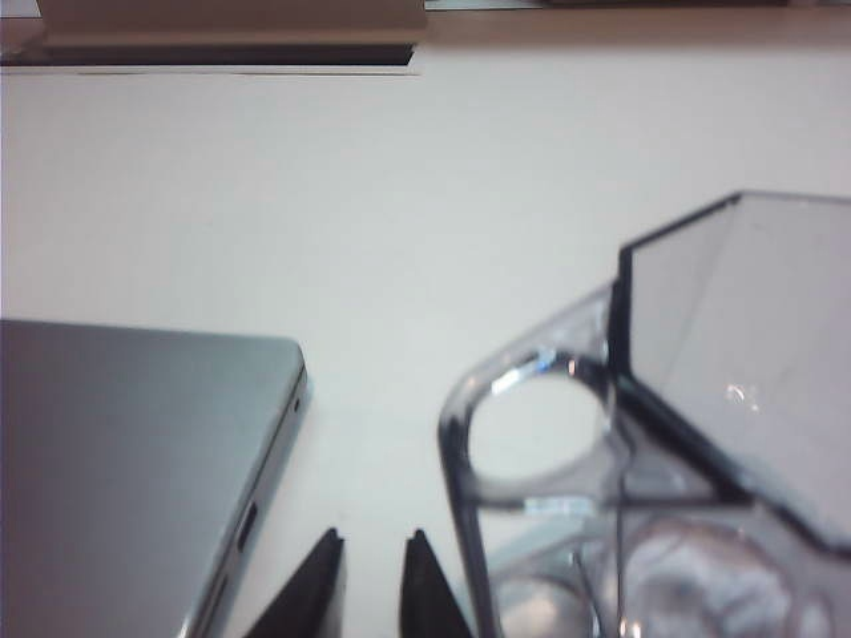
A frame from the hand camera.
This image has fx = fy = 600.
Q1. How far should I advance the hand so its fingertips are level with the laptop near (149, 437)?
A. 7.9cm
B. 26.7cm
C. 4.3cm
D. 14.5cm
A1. A

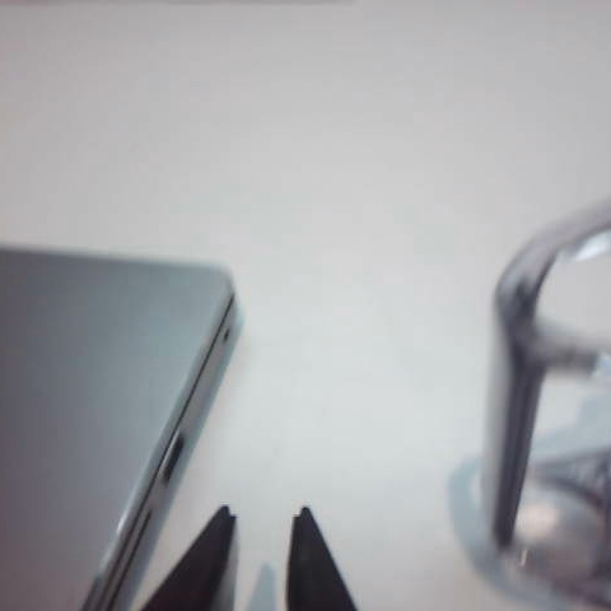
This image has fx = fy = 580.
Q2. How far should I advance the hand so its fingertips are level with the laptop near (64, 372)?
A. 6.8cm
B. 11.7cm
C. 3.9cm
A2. A

